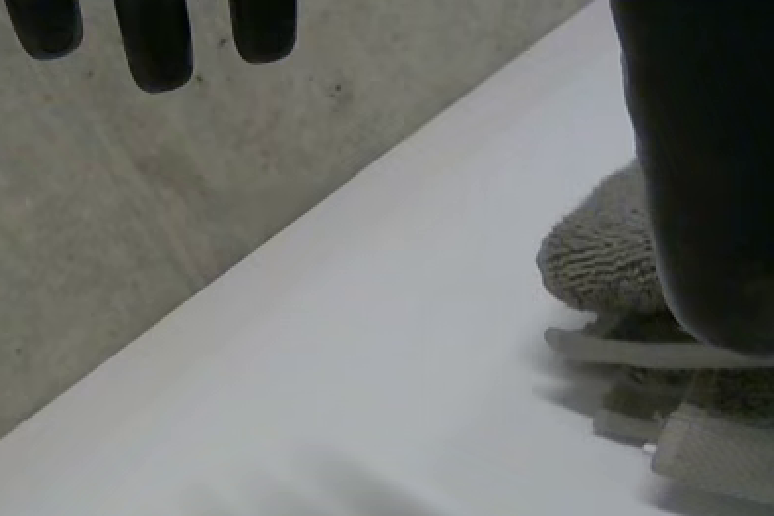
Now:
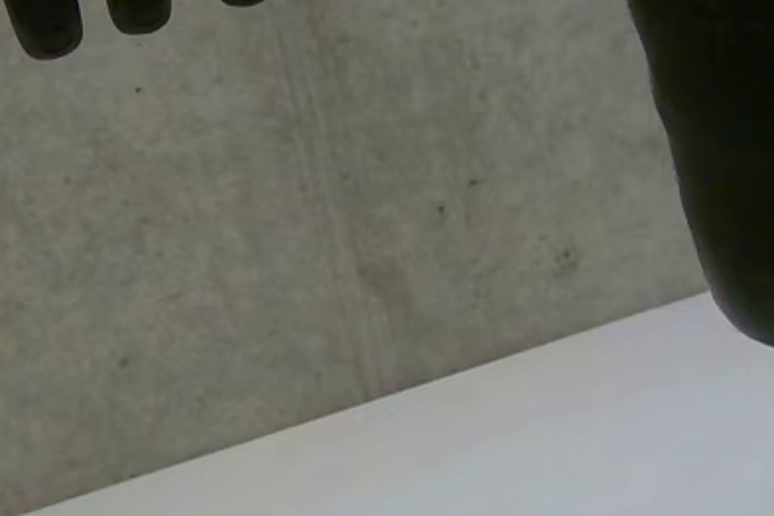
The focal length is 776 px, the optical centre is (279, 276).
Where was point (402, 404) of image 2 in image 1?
[225, 283]
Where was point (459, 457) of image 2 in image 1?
[282, 308]
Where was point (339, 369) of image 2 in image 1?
[153, 271]
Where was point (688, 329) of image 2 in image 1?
[468, 121]
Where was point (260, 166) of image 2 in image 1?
out of view
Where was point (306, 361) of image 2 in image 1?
[116, 275]
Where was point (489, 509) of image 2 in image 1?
[314, 341]
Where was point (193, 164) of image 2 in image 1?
out of view
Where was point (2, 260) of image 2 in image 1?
out of view
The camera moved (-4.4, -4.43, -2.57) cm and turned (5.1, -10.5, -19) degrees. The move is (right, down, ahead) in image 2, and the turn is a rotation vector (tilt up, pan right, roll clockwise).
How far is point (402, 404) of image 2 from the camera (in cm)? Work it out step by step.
Same point in image 1: (225, 283)
Lens distortion: small
Without the rotation = (225, 283) rotated by (-5.1, 10.5, 19) degrees = (354, 357)
Disparity in x = 354 - 402 = -48 px
Pixels from centre = 354 - 279 = 75 px
Depth = (focal length · move right - pixels from centre · move ahead) / disparity = (776 · (-4.4) - 75 · (-2.57)) / (-48) = (-3414.4 - (-192.75)) / (-48) = -3221.65 / (-48) = 67.1 cm
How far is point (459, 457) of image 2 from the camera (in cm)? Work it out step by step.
Same point in image 1: (282, 308)
Lens distortion: small
Without the rotation = (282, 308) rotated by (-5.1, 10.5, 19) degrees = (401, 401)
Disparity in x = 401 - 459 = -58 px
Pixels from centre = 401 - 279 = 122 px
Depth = (focal length · move right - pixels from centre · move ahead) / disparity = (776 · (-4.4) - 122 · (-2.57)) / (-58) = (-3414.4 - (-313.54)) / (-58) = -3100.86 / (-58) = 53.5 cm
